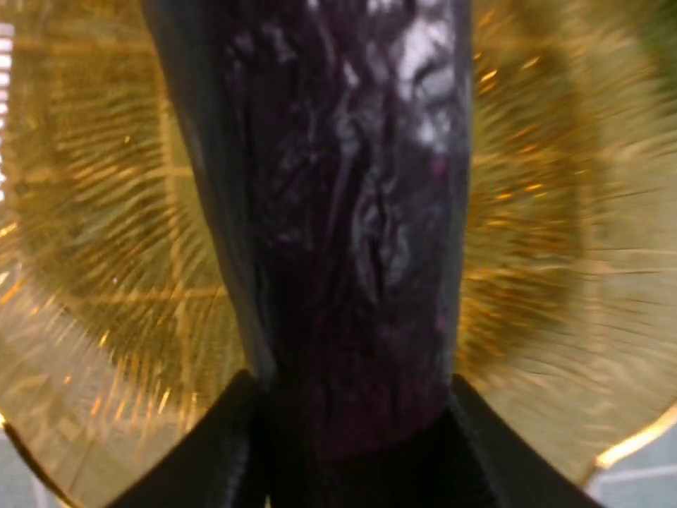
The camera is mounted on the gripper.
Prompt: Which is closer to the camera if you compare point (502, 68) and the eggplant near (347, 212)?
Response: the eggplant near (347, 212)

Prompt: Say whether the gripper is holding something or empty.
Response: The gripper is holding something between its fingers.

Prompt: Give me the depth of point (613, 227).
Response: roughly 8.8 inches

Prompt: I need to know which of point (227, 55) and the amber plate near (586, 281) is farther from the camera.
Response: the amber plate near (586, 281)

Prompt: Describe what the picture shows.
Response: A dark gripper holds a shiny, dark purple object that looks like an eggplant over a ribbed amber glass plate.

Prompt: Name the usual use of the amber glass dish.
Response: Serving or holding food

